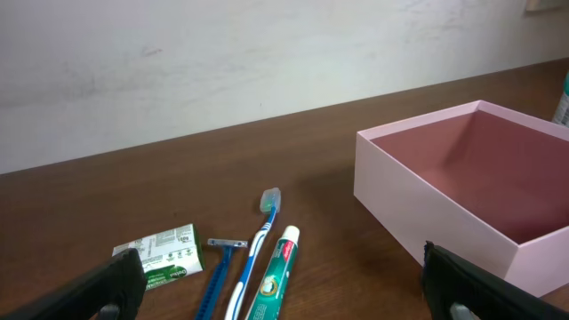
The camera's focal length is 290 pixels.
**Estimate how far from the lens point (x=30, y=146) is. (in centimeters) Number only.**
52.6

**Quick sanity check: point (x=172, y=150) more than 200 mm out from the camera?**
Yep.

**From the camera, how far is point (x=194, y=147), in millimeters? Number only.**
554

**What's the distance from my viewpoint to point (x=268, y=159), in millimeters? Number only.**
489

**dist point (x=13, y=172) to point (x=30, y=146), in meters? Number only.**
0.065

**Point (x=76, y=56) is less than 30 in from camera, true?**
Yep.

